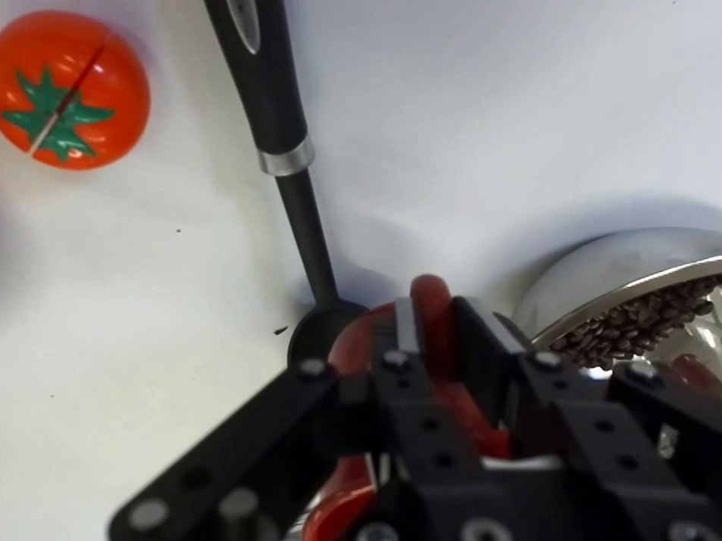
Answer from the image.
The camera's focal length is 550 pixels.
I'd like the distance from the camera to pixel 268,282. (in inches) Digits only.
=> 12.7
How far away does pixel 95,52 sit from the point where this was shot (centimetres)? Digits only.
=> 19.0
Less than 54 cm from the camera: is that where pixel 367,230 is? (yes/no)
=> yes
